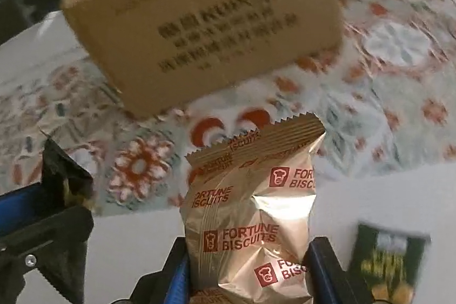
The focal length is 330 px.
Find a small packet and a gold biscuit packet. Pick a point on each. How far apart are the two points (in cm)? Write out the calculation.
Small packet: at (386, 258), depth ≈ 19.0 cm
Gold biscuit packet: at (245, 212), depth ≈ 10.1 cm
Offset in the image plane ≈ 9.8 cm
Depth offset = 19.0 − 10.1 = 8.9 cm
Straight-line distance = √(offset in the image plane² + depth offset²) = √(9.8² + 8.9²) = 13.2 cm
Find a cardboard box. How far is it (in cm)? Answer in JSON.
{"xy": [208, 0], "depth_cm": 24.4}
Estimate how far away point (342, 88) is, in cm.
29.2
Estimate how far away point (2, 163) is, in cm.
38.0
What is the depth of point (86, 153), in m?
0.335
